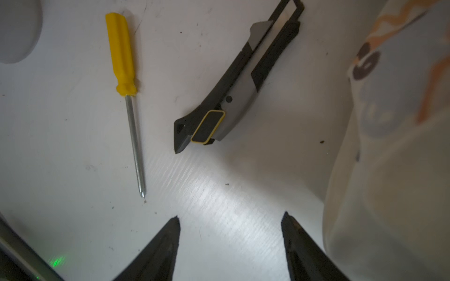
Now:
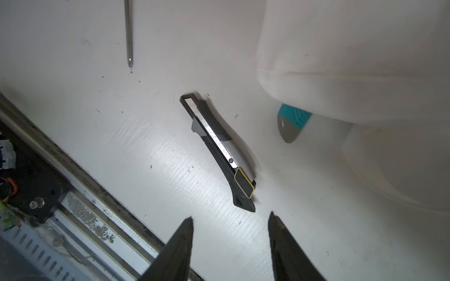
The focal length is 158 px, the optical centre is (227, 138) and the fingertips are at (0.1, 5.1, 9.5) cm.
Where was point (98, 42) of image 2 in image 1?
[103, 166]
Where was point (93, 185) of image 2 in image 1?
out of view
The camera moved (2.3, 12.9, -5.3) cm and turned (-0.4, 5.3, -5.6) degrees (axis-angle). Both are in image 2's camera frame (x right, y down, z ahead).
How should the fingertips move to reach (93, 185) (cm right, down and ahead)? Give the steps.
Match in image 1: out of view, so can't triangulate
Estimated depth ≈ 21.4 cm
Right of the camera ≈ -18.3 cm
Down from the camera ≈ 6.0 cm
From the fingertips = (right, down, depth) - fingertips = (-18.3, 6.0, 21.4) - (0.1, 5.1, 9.5) = (-18.4, 0.9, 11.9) cm
Between the fingers? no
